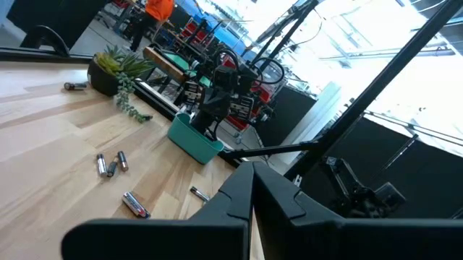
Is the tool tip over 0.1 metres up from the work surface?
Yes.

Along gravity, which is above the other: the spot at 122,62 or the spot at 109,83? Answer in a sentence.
The spot at 122,62 is higher.

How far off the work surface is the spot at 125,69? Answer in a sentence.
Its height is 0.078 metres.

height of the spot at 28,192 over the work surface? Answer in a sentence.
It's 0.000 metres up.

